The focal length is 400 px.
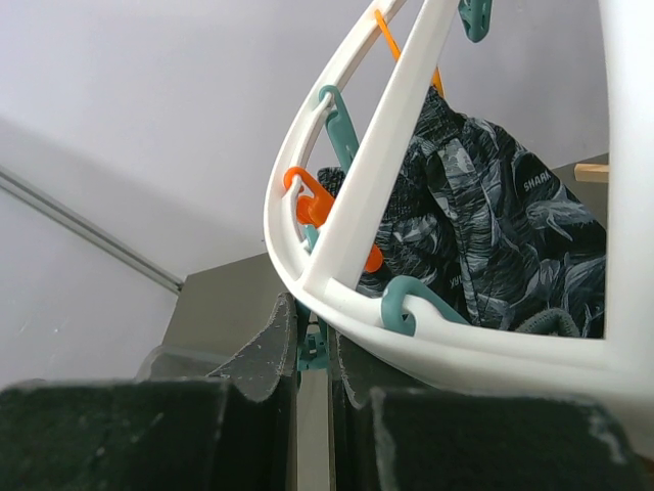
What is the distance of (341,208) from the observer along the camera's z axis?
138mm

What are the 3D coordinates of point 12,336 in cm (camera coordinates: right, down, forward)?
(-58.8, 16.3, 74.1)

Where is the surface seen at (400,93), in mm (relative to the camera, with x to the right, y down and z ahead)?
(28, -59, 153)

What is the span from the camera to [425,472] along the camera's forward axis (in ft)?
0.100

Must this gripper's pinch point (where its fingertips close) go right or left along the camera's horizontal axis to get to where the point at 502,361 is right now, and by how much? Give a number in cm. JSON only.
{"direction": "right", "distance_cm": 4.4}

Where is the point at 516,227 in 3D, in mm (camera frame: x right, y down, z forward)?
(135, -15, 285)

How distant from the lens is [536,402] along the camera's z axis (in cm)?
3.4

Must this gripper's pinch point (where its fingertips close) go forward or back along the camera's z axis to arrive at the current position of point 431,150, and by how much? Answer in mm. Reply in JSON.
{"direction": "forward", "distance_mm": 111}

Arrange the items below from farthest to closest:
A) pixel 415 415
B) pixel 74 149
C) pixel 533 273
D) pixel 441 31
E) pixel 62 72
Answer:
pixel 74 149
pixel 62 72
pixel 533 273
pixel 441 31
pixel 415 415

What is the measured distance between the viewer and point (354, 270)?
0.135m

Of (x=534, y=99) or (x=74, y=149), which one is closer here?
(x=534, y=99)

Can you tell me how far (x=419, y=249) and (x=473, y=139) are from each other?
8.3 cm

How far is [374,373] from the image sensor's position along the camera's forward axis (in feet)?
0.263

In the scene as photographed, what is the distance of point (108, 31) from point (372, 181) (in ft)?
1.814

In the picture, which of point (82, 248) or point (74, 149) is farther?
point (82, 248)

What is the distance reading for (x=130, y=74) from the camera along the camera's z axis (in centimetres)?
56.9

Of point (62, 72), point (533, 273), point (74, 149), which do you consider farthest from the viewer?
point (74, 149)

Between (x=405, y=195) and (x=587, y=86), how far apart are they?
393mm

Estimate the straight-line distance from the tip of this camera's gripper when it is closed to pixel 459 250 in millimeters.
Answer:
170

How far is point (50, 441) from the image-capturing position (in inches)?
1.24

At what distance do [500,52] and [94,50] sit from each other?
1.763 feet

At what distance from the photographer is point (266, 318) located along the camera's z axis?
773 millimetres

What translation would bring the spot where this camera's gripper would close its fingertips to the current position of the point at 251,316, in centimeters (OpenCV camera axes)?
(-14.6, 11.5, 65.0)

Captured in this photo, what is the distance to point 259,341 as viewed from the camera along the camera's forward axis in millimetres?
99

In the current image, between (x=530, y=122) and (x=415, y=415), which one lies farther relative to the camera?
(x=530, y=122)

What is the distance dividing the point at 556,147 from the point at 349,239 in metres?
0.572
